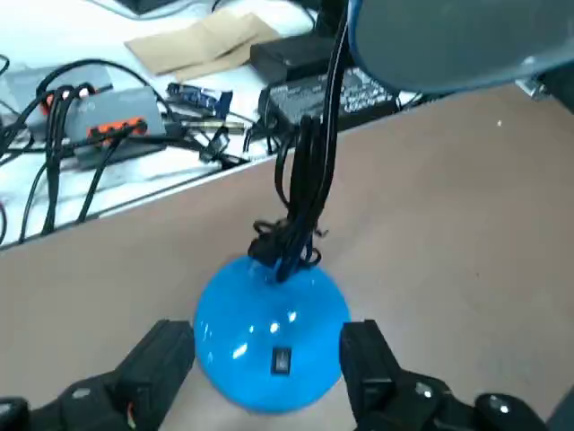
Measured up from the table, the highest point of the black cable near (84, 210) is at 2.3 inches.
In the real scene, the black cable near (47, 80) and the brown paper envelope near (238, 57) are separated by 10.6 inches, point to point.
